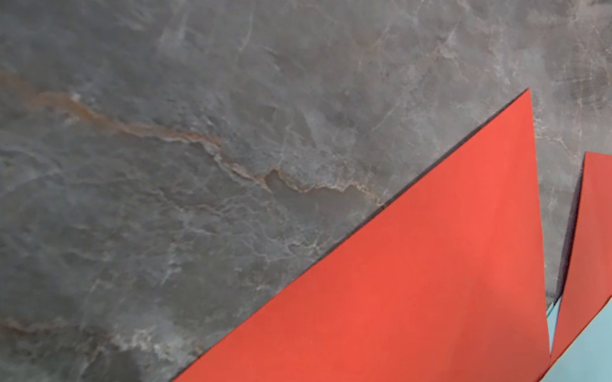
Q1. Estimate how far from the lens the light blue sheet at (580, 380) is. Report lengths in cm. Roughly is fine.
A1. Approximately 31cm

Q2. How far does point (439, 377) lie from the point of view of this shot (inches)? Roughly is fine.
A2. Approximately 7in

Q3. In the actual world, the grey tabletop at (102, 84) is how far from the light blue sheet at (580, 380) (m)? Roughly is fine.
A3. Approximately 0.38m

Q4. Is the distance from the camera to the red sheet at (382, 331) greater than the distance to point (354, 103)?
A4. Yes

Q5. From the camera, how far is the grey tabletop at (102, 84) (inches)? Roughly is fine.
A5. Approximately 3in

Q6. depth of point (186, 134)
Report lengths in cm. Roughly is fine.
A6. Approximately 9cm

